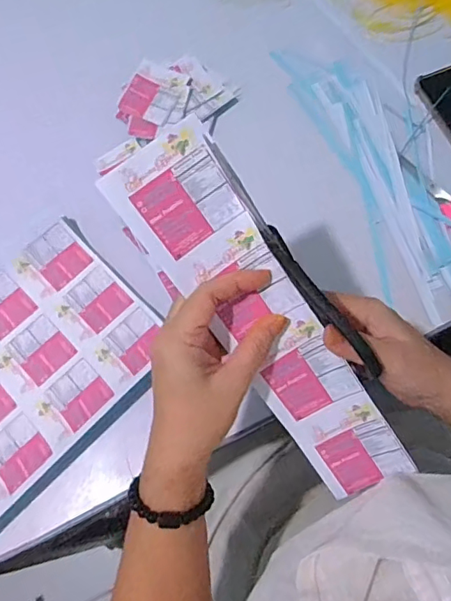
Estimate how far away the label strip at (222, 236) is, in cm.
35.1
